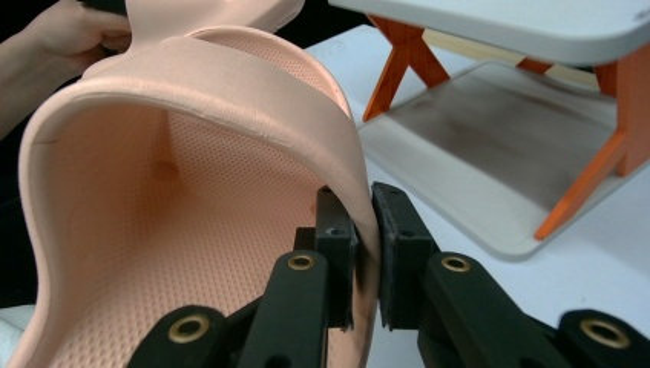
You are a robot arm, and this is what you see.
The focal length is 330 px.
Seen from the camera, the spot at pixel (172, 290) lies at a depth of 0.129 meters.
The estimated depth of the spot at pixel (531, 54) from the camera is 0.163 meters.
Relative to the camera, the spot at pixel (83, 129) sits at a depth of 0.090 meters.
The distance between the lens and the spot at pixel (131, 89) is 0.072 meters.
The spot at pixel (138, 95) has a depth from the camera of 0.072 meters.
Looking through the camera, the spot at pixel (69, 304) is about 0.104 meters away.
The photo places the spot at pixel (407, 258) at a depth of 0.073 meters.
